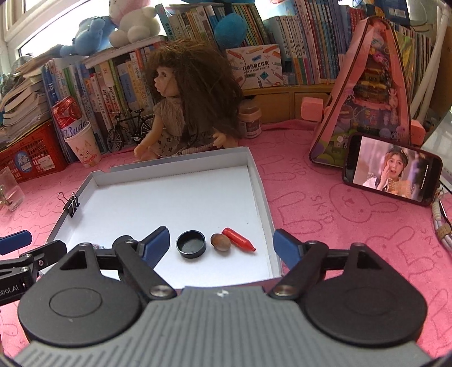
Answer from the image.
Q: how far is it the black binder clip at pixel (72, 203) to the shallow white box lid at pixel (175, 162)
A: About 19.2 cm.
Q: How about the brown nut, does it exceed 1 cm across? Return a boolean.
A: True
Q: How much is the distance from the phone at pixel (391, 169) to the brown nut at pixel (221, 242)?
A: About 26.1 cm.
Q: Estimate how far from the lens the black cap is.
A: About 23.3 cm.
